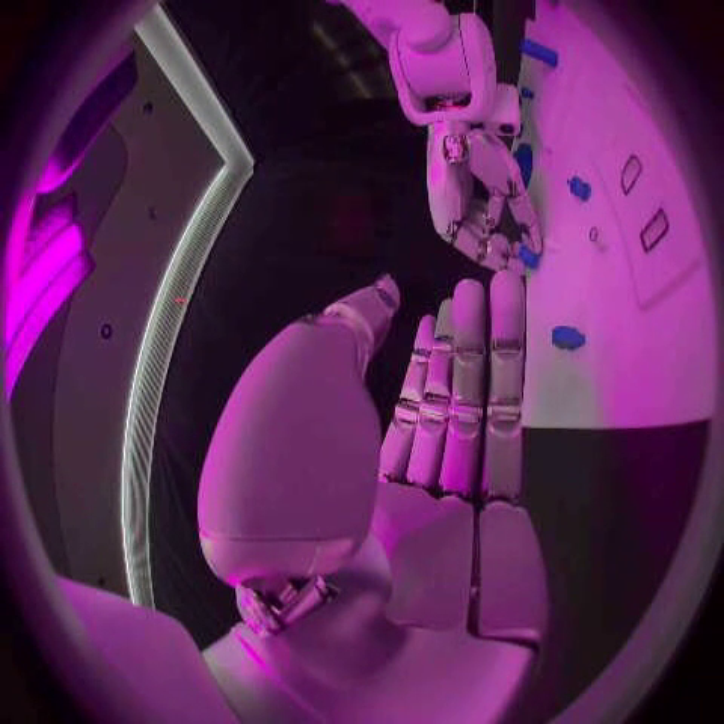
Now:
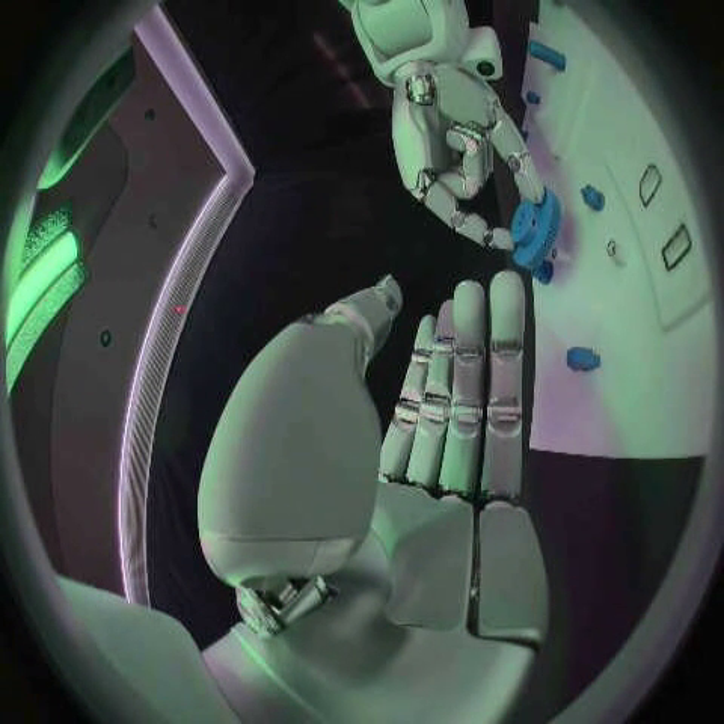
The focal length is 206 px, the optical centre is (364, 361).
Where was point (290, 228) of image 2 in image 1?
[290, 218]
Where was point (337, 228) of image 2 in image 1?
[336, 218]
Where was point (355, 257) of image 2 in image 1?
[354, 247]
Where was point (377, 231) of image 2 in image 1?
[377, 221]
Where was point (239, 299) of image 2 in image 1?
[239, 289]
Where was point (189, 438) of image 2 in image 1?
[190, 427]
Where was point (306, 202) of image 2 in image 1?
[306, 193]
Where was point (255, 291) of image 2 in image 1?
[255, 281]
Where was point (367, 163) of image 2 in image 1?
[366, 154]
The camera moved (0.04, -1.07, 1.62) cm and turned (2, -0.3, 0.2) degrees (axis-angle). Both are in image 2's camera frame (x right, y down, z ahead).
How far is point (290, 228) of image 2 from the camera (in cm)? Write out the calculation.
Match in image 1: (290, 218)
Lens distortion: too large to triangulate
Depth by eye ≈ 102.0 cm
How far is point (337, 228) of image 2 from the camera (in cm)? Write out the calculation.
Match in image 1: (336, 218)
Lens distortion: too large to triangulate
Depth by eye ≈ 91.5 cm
